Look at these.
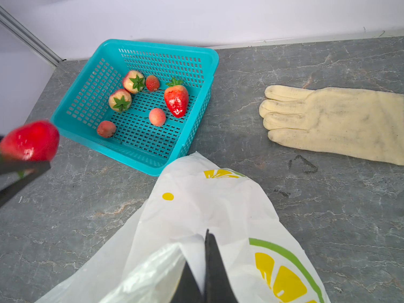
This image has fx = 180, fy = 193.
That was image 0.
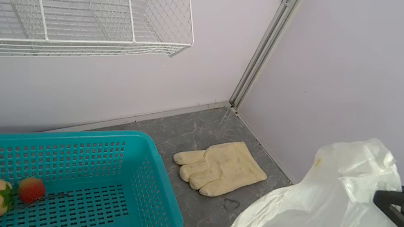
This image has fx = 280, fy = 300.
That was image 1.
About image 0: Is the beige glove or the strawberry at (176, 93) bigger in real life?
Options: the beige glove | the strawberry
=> the beige glove
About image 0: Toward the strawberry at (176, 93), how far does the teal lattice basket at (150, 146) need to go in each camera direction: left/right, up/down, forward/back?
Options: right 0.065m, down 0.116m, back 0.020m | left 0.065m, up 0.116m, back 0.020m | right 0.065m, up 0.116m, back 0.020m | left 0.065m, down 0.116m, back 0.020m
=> right 0.065m, up 0.116m, back 0.020m
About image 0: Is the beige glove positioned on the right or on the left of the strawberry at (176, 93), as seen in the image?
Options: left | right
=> right
